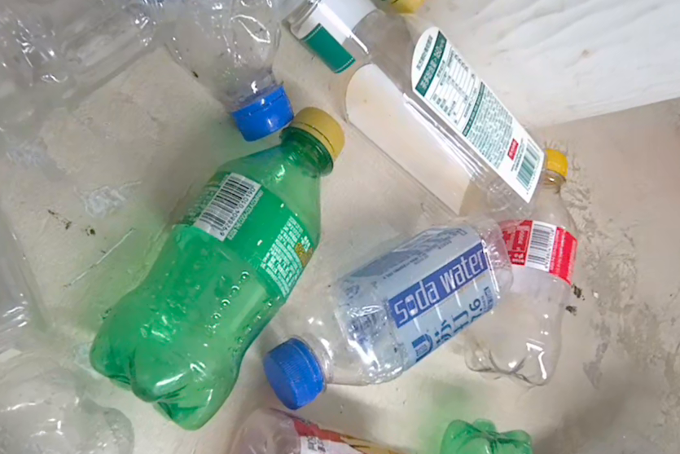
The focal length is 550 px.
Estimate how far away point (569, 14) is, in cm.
29.0
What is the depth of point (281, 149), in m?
0.275
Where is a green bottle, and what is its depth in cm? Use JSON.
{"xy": [175, 333], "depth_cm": 22.4}
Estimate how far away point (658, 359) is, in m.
0.558
